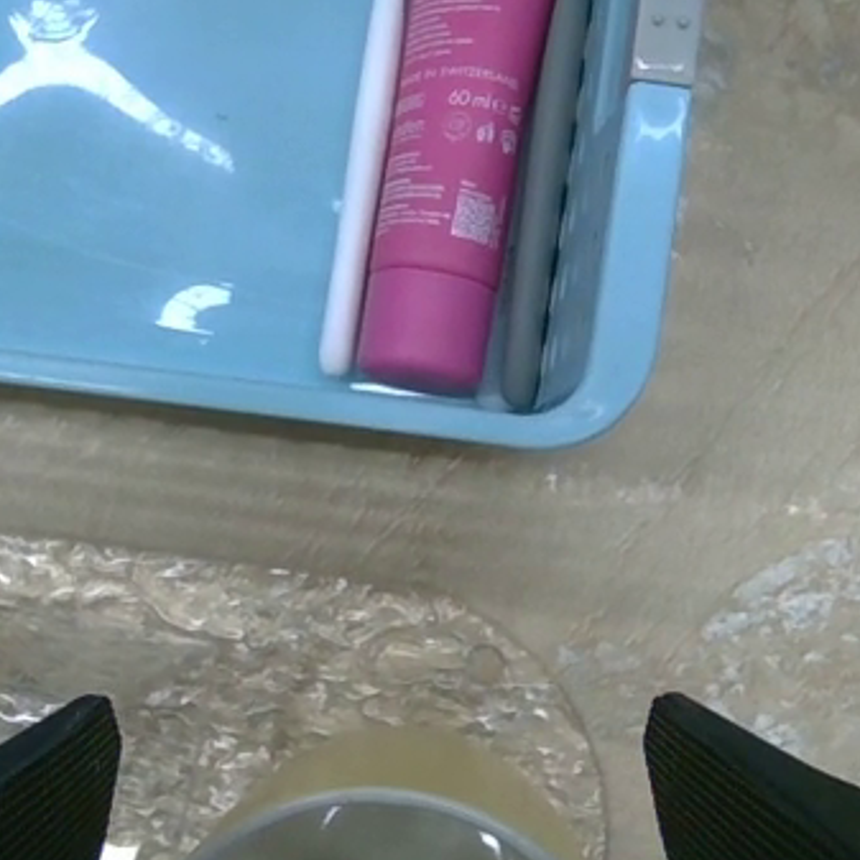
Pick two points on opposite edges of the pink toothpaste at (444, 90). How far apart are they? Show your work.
Real span ≈ 3.0 cm
Edges: (399, 82), (527, 105)
Span in pixels = √((527 − 399)² + (105 − 82)²) = 130 px
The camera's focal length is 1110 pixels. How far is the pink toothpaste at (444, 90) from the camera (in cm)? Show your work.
Depth = focal length × real span / span in pixels = 1110 × 3.0 / 130 = 25.6 cm
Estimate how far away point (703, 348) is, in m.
0.27
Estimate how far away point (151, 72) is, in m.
0.28
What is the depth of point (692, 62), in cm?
18.9
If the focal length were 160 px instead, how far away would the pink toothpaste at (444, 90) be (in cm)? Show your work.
Depth = focal length × real span / span in pixels = 160 × 3.0 / 130 = 3.7 cm
